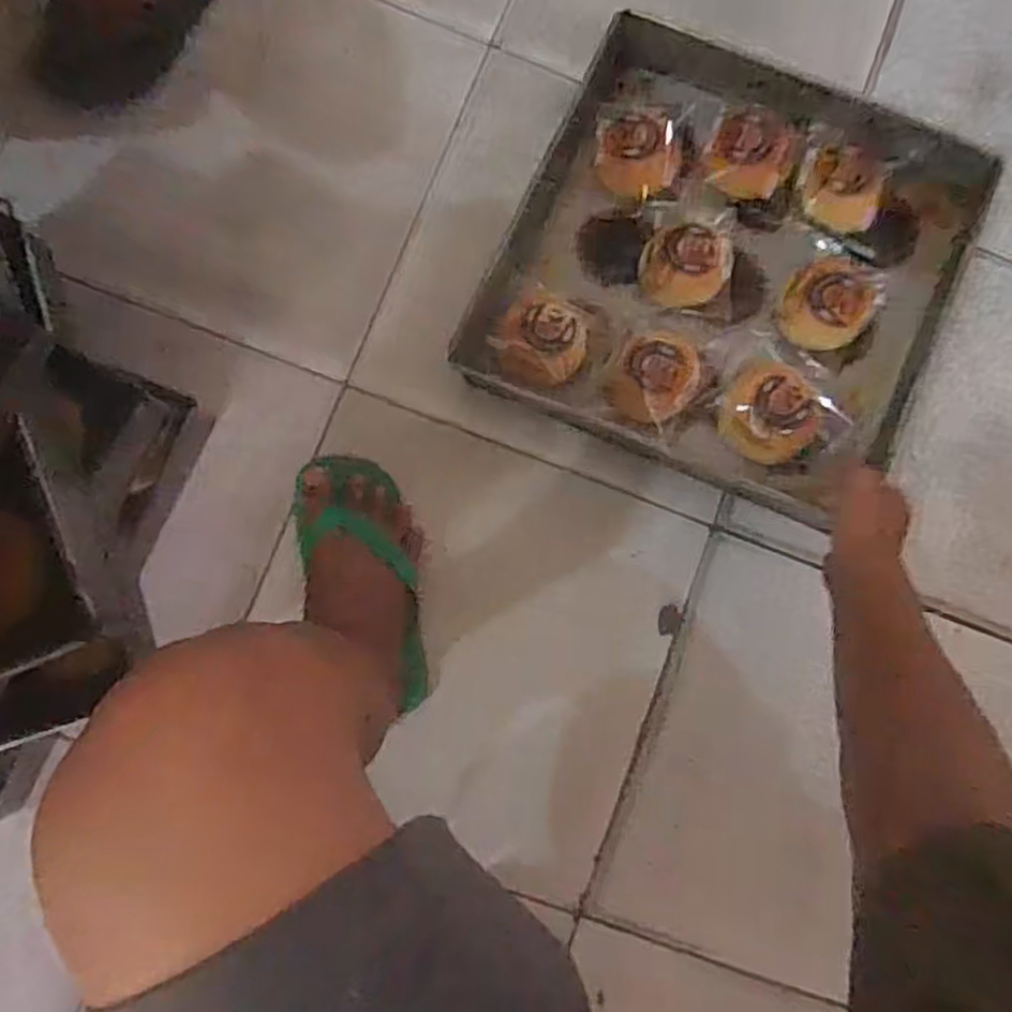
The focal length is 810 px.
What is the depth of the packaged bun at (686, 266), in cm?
79.9
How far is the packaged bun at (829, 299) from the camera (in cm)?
78.9
